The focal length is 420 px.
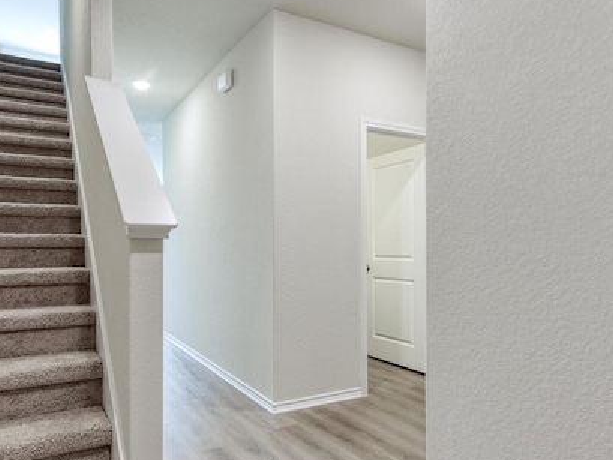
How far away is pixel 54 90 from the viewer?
362 centimetres

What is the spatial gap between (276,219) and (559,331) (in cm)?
178

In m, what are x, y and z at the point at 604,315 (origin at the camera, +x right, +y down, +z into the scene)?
(0.75, 0.22, 1.17)

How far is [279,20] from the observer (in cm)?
284

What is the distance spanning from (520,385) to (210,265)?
9.09 feet

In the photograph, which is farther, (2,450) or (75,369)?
(75,369)

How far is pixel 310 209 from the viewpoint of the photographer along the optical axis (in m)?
2.89

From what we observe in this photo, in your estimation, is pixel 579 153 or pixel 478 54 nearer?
pixel 579 153

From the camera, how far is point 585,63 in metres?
1.24

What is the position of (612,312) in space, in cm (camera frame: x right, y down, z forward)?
(76, 21, 116)

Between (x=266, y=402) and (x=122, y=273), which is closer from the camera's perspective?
(x=122, y=273)

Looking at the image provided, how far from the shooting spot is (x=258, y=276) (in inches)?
114

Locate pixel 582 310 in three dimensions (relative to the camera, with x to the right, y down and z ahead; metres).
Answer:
(0.73, 0.22, 1.22)

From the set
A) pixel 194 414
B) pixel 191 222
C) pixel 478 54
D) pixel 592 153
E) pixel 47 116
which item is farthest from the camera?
pixel 191 222

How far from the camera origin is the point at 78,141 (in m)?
2.59

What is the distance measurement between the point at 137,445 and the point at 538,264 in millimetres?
1330

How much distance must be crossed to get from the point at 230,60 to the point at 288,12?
2.31 ft

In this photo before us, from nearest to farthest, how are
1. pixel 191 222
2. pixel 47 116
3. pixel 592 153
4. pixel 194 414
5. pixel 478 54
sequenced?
1. pixel 592 153
2. pixel 478 54
3. pixel 194 414
4. pixel 47 116
5. pixel 191 222

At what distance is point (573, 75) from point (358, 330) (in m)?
2.14

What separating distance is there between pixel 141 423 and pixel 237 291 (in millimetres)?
1950

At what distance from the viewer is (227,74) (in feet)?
10.9

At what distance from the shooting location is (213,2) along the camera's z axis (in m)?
2.69

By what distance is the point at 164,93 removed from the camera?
4.18 m
